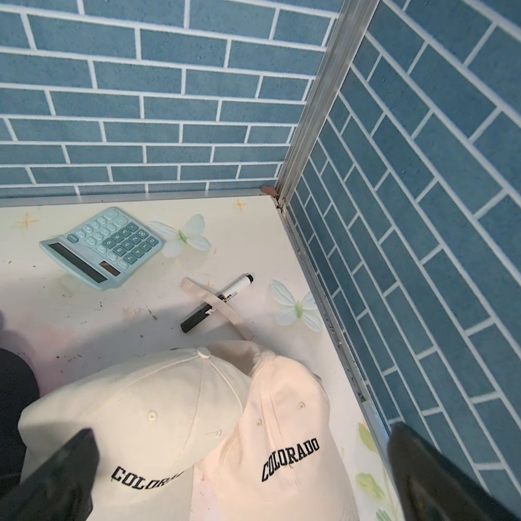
(1) Is the loose strap @ (232, 318) out of reach for the gripper fingertips if they can only go 0.3 metres in a straight line? (yes/no)
Solution: Yes
(2) Which 3D move takes the loose strap @ (232, 318) to the marker @ (238, 285), stated as camera left/right, up/down and forward/back distances? Answer in metres. Count right and down and forward as positive.
Solution: +0.01, -0.05, +0.04
